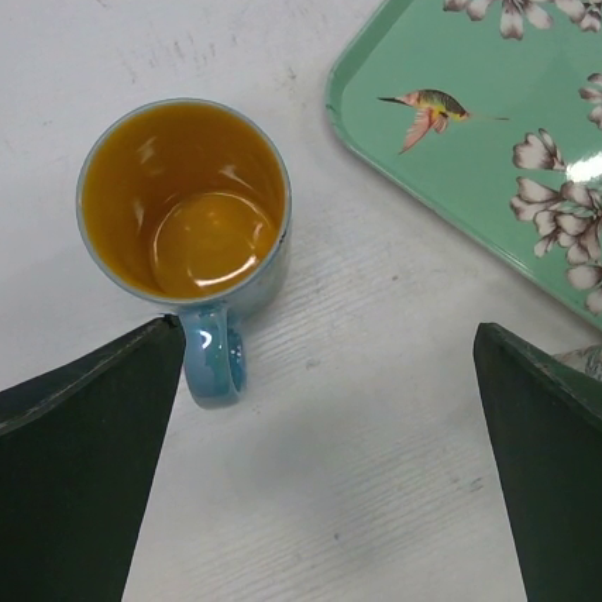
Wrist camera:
Query: To avoid a collision with the green tray at pixel column 595, row 206, should the gripper sidestep left or right?
Result: left
Query: From the camera's perspective, does the hand sit right or left of the mug at pixel column 182, row 185?
Result: right
Query: After a forward step of 6cm, would the gripper's fingertips sit short of the mug at pixel column 182, row 185?
Result: yes
